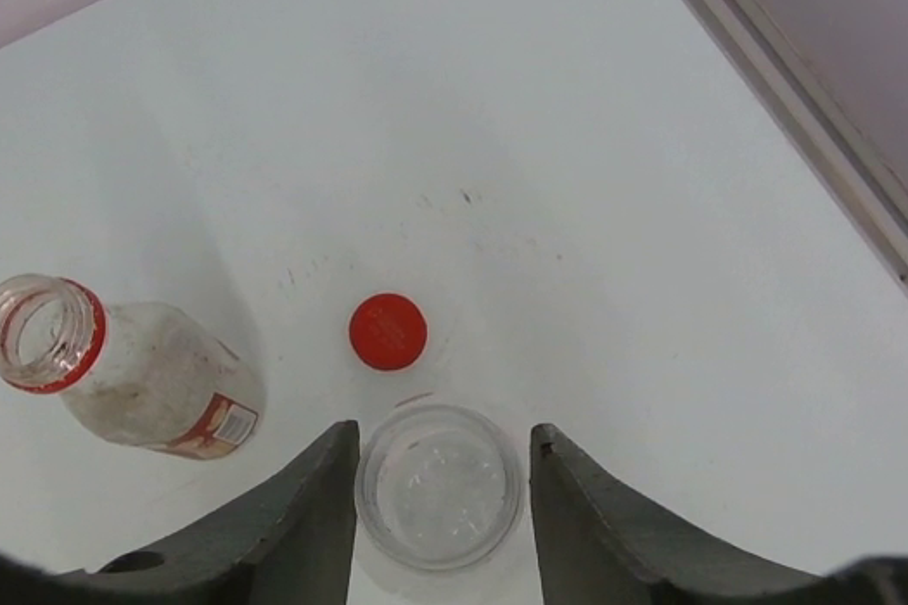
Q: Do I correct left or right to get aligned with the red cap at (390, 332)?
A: Left.
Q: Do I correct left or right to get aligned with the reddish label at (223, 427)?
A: Left.
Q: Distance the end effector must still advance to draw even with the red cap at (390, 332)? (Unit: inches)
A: 6.0 in.
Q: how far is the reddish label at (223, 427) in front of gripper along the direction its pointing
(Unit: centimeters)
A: 9.3 cm.
